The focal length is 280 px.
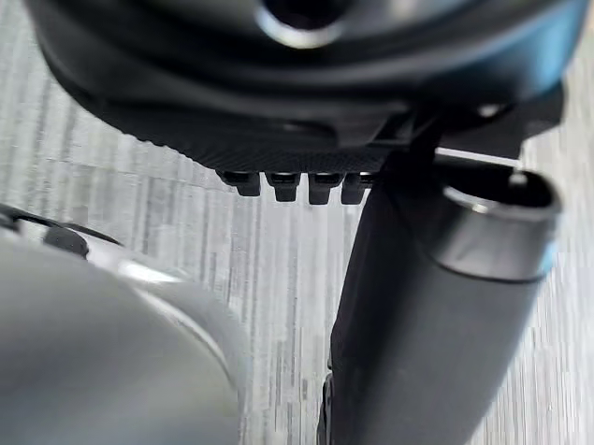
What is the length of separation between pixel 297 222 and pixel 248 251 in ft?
0.456

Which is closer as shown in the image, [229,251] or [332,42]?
[332,42]

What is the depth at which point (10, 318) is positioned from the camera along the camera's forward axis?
149 millimetres

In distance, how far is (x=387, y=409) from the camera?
0.173 feet

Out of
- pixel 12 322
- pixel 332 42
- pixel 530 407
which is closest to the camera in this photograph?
pixel 332 42

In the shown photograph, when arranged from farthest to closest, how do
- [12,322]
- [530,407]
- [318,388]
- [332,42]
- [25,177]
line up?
[530,407], [318,388], [25,177], [12,322], [332,42]

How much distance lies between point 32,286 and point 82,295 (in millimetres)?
35

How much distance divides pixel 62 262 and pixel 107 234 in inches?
12.92

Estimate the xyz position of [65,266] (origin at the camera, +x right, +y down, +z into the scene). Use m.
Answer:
(-0.167, 0.033, 0.208)

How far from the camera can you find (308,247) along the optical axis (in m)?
0.682

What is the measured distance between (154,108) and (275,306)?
61.6 cm

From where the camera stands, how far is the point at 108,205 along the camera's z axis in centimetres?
50.3

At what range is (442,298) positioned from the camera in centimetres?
4.3

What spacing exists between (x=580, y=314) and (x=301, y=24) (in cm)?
143.4

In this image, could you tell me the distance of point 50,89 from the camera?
48.5 cm

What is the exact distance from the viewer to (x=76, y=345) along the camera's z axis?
0.563 ft

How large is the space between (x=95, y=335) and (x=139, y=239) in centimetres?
36.4

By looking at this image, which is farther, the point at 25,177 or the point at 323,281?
the point at 323,281

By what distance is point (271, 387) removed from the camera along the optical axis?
1.968ft

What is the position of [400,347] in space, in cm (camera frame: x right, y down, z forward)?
(1.9, 2.2, 4.8)

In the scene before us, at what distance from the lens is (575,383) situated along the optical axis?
0.894m

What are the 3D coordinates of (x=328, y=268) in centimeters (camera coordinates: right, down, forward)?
(8.1, 11.8, 70.3)

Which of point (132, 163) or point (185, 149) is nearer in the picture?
point (185, 149)
